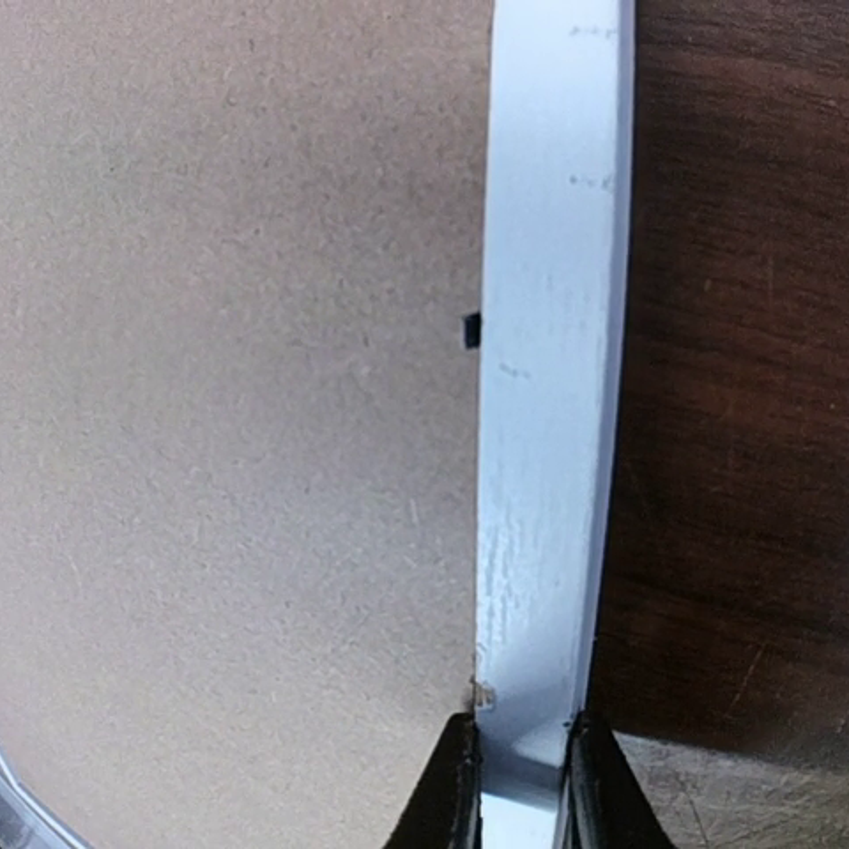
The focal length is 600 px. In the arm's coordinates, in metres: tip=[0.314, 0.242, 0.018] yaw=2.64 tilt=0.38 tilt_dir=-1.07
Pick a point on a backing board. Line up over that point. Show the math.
Backing board: pixel (207, 391)
Going straight down, the gripper lands at: (524, 742)
Gap right in the picture ≈ -0.058 m
Gap up in the picture ≈ 0.058 m
Picture right, in the arm's axes = (cos(yaw), sin(yaw)) = (cos(2.64), sin(2.64)) = (-0.877, 0.481)
Picture up, in the arm's axes = (-sin(yaw), cos(yaw)) = (-0.481, -0.877)
Move = gap right * picture right + gap up * picture up = -0.058 * (-0.877, 0.481) + 0.058 * (-0.481, -0.877) = (0.023, -0.079) m
Goal = tip + move = (0.314, 0.242) + (0.023, -0.079) = (0.337, 0.163) m
Distance to move = sqrt(0.023^2 + (-0.079)^2) = 0.082 m
Lined up to begin with (within 0.02 m)? 0.082 >= 0.02, so no
